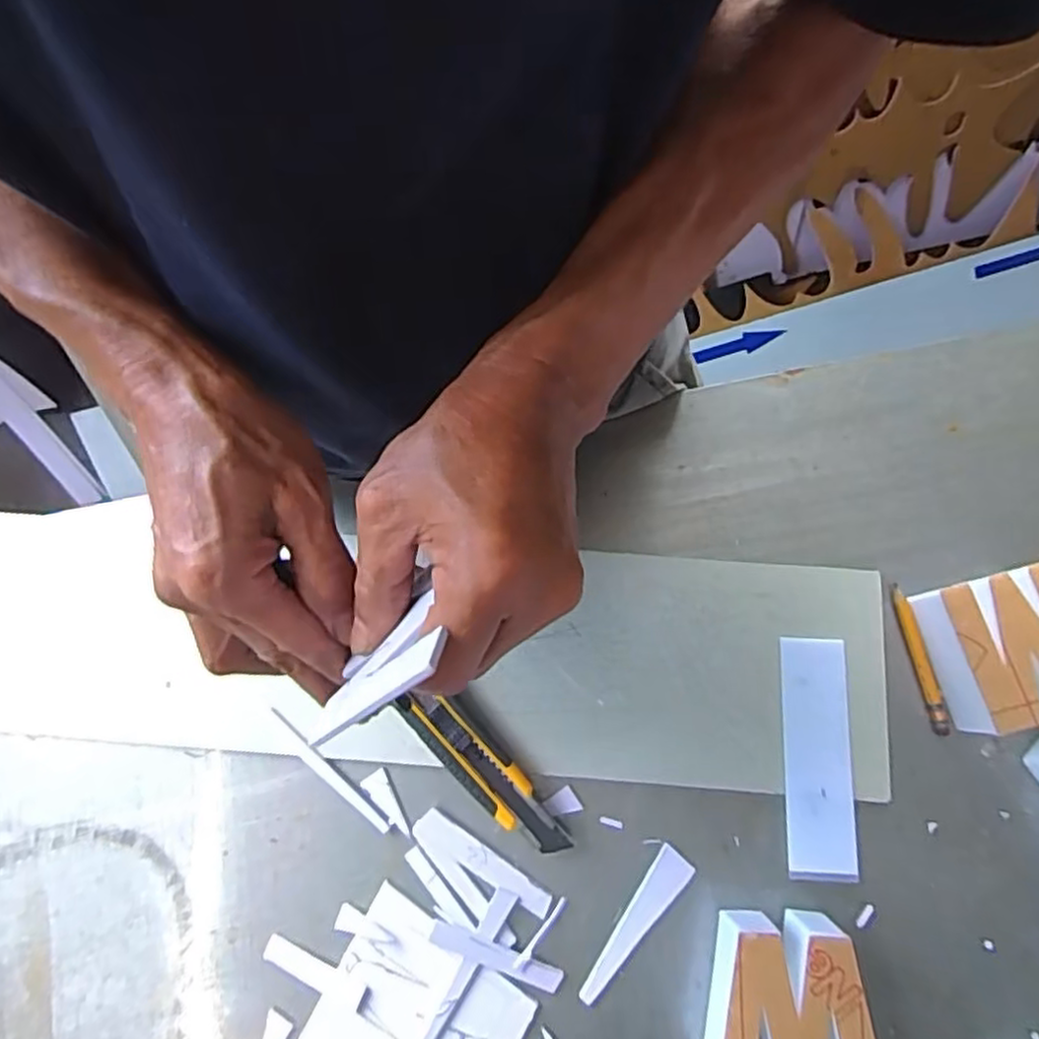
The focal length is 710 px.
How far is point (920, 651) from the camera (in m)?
0.432
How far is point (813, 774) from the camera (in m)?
0.418
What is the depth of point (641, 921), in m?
0.407
